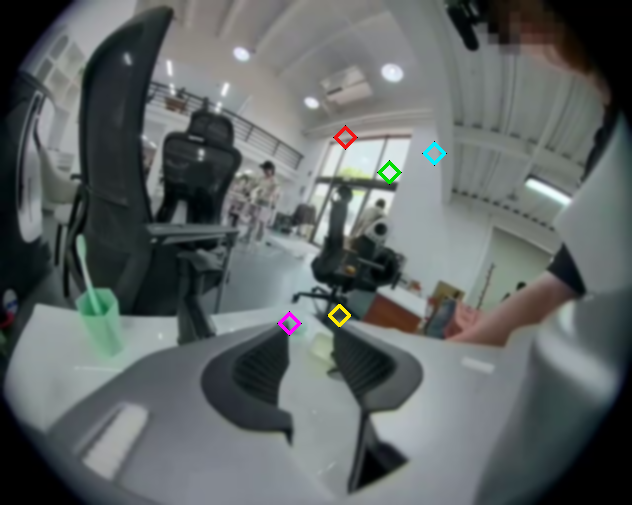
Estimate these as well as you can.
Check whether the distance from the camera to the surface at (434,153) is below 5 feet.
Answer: No
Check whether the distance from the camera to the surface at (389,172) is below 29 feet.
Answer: Yes
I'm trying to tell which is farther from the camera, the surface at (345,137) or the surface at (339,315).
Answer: surface at (345,137)
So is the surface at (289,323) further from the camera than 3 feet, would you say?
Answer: No
